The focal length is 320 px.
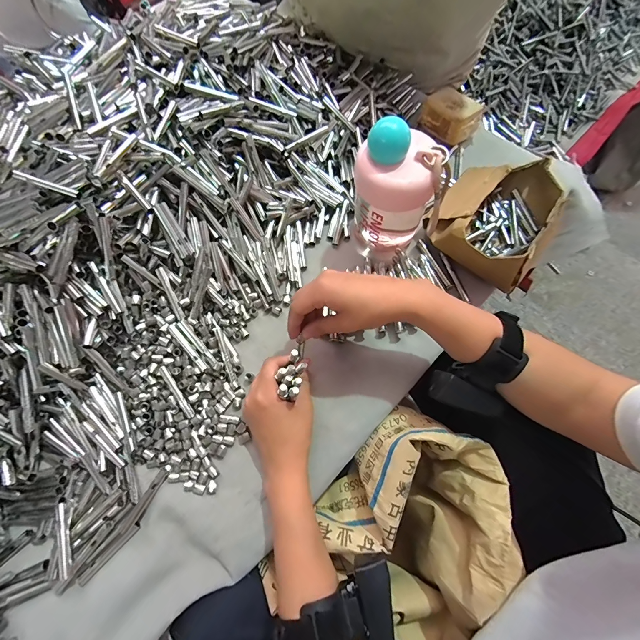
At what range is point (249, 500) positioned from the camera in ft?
1.105

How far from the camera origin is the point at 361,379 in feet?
1.267

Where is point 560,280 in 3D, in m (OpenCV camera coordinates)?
(0.886, -0.144, 1.178)

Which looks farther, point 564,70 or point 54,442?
point 564,70

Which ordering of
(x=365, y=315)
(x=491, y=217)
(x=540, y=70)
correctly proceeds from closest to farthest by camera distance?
(x=365, y=315), (x=491, y=217), (x=540, y=70)

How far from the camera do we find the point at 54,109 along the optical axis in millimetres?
391

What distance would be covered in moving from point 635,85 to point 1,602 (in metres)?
1.654

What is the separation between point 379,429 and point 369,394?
40 mm

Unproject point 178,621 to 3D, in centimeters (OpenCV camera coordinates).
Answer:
(-14.1, 30.2, 32.0)

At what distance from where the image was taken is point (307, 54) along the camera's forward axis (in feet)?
1.724

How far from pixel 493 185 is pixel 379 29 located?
0.313 meters

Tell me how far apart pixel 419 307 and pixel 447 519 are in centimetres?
28.6

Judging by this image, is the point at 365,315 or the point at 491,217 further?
the point at 491,217

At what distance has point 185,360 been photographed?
0.378 m

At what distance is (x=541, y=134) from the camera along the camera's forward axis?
2.671ft

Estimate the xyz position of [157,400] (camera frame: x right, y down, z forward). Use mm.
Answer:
(-181, 90, 356)

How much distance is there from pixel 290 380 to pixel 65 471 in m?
0.267

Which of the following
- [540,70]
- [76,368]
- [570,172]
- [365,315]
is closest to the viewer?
[365,315]

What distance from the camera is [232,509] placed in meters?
0.331

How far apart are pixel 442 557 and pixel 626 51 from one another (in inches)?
54.80

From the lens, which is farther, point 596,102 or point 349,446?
point 596,102

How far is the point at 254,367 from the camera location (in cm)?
39.0

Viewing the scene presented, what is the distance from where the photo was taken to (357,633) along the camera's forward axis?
0.860 ft
